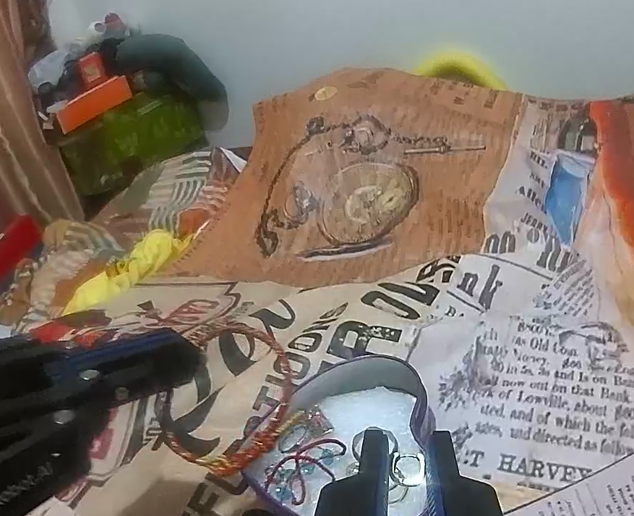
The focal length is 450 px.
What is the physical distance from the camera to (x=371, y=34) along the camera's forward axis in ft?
4.194

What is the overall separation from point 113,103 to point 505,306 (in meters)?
1.469

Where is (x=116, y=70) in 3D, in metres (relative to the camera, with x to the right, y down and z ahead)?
(-0.716, -0.668, 1.356)

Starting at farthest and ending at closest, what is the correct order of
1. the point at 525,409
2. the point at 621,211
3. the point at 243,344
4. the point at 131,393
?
1. the point at 621,211
2. the point at 243,344
3. the point at 525,409
4. the point at 131,393

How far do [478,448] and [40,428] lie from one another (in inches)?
7.54

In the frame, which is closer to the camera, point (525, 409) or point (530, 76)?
point (525, 409)

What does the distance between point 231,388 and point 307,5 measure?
1.378 m

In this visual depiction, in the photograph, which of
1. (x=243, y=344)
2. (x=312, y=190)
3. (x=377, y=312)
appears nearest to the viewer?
(x=377, y=312)

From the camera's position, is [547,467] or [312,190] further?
[312,190]

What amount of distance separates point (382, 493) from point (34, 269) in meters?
1.034

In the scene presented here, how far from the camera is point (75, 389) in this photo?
12.6 cm

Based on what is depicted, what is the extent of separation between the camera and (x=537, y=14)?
3.296ft

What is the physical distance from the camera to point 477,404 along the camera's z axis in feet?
0.704

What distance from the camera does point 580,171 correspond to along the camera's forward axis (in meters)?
0.494

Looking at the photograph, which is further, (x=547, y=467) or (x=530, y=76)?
(x=530, y=76)

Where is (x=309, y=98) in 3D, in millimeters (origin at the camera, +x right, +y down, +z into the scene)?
(-18, -234, 631)

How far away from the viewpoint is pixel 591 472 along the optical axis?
0.538 ft

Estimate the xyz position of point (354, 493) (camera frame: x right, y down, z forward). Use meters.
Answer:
(0.006, 0.048, 0.082)

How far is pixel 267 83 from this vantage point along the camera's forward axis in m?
1.553

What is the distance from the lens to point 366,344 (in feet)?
0.859

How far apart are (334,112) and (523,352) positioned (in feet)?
1.505

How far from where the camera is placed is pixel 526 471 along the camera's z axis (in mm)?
177

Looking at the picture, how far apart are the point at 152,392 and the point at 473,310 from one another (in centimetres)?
23.1
